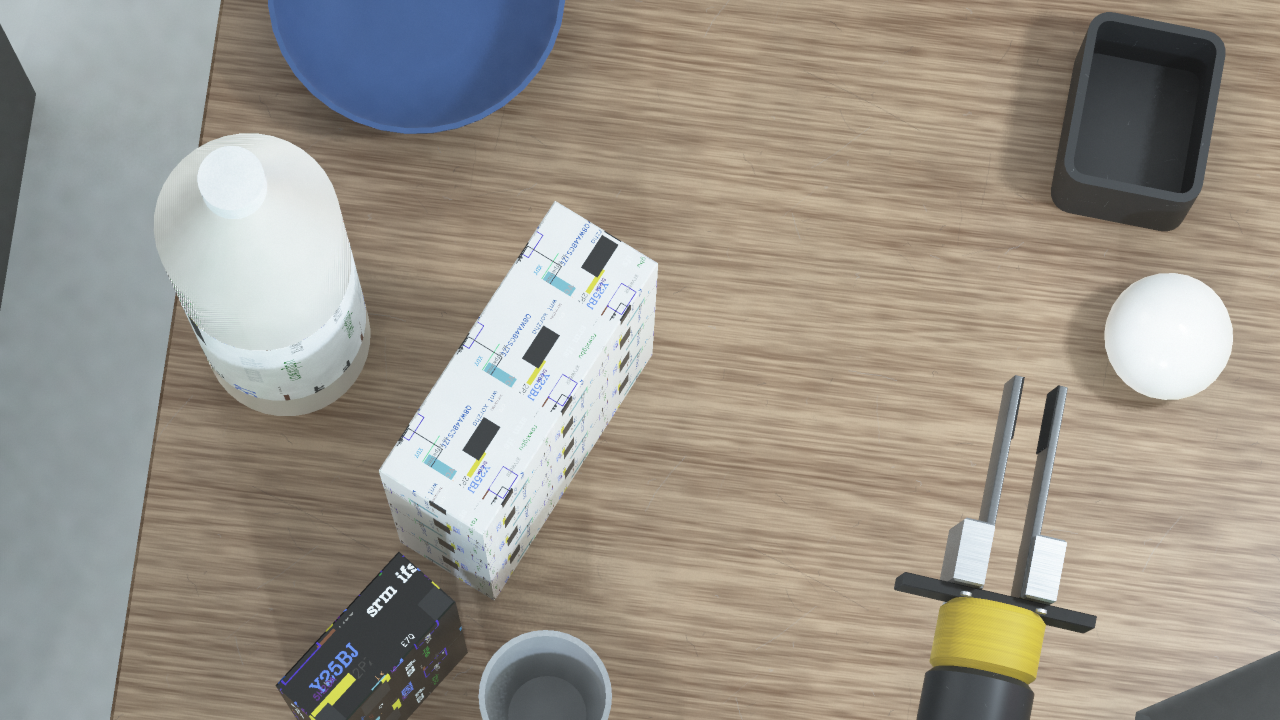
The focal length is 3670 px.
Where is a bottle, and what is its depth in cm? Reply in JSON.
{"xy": [264, 272], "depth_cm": 170.0}
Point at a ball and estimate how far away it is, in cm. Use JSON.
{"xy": [1168, 336], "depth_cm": 189.3}
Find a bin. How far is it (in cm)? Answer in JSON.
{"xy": [1138, 121], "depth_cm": 198.4}
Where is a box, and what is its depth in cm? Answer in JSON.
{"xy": [523, 400], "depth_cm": 174.7}
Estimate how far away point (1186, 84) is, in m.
1.989
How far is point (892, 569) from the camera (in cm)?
193.1
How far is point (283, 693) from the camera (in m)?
1.747
